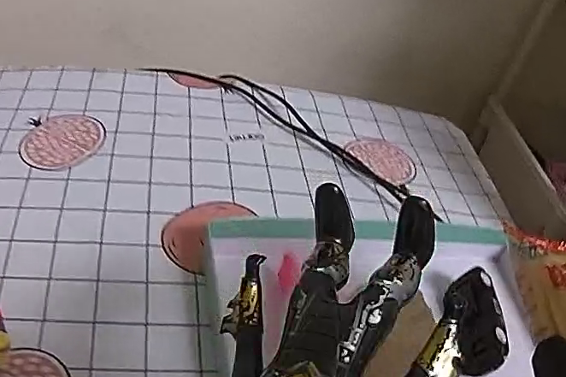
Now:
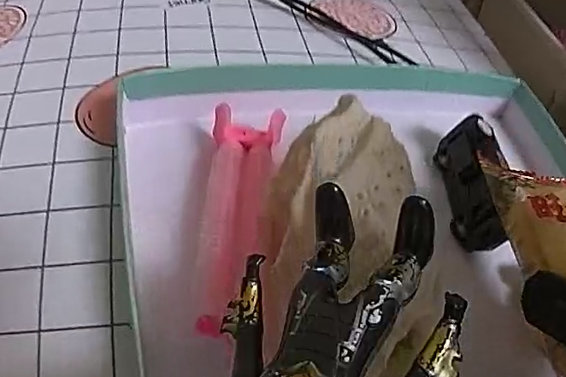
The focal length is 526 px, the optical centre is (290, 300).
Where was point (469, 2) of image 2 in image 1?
[475, 140]
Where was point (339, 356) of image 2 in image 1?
moved
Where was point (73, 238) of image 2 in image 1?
[170, 349]
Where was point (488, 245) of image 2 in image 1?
[482, 372]
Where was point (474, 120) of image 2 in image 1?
[478, 273]
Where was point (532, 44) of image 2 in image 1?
[527, 182]
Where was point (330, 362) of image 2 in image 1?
moved
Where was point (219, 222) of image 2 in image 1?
hidden
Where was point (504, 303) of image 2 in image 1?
out of view
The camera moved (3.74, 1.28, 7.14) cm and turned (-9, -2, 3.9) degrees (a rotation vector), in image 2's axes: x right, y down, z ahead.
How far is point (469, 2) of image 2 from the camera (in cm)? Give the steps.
Match in image 1: (475, 140)
Lens distortion: too large to triangulate
Depth: about 49.1 cm
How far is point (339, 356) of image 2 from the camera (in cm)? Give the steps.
Match in image 1: it moved, so can't triangulate
Depth: about 11.2 cm
